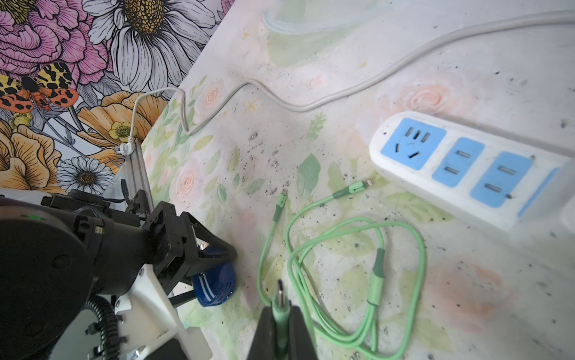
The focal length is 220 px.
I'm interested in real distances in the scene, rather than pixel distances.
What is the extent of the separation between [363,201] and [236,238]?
168 millimetres

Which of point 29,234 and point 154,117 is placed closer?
point 29,234

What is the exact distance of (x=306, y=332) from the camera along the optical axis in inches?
2.86

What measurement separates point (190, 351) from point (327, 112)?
26.0cm

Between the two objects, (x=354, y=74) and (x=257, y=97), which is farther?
(x=257, y=97)

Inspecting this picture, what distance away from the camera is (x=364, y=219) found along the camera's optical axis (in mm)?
201

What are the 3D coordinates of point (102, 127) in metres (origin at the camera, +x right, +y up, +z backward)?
(-0.489, 0.127, -0.562)

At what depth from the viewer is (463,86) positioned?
19.9cm

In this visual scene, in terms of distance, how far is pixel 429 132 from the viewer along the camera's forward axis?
0.567ft

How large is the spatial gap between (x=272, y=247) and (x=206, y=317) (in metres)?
0.127

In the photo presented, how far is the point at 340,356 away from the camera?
0.573ft

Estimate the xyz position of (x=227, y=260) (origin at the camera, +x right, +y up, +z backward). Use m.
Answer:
(-0.074, -0.093, -0.256)

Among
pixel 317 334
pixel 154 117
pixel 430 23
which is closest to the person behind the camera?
pixel 317 334

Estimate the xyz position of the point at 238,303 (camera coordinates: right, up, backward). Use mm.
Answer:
(-58, -137, -246)

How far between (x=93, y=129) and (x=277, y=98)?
539mm

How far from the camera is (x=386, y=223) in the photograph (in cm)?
18.8

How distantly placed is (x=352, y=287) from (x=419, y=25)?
26.1cm

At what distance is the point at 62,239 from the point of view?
115 mm

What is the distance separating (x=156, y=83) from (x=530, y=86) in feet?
2.270

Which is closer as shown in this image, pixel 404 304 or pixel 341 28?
pixel 404 304

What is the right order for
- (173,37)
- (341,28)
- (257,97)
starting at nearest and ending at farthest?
(341,28), (257,97), (173,37)

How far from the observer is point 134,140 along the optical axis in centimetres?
61.2

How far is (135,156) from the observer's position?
1.933ft
